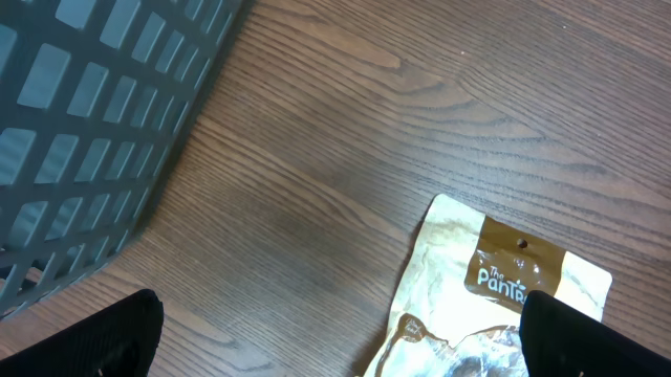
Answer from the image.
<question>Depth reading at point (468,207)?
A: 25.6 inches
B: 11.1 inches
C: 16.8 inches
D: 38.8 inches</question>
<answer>B</answer>
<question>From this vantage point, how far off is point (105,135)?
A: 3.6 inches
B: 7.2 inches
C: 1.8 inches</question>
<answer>B</answer>
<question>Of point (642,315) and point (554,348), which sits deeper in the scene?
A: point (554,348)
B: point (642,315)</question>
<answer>B</answer>
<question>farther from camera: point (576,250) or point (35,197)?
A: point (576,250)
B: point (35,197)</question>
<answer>A</answer>
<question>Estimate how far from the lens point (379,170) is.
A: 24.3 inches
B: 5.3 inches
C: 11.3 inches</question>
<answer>C</answer>
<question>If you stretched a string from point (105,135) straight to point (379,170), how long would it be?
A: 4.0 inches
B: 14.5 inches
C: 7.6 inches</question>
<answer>C</answer>
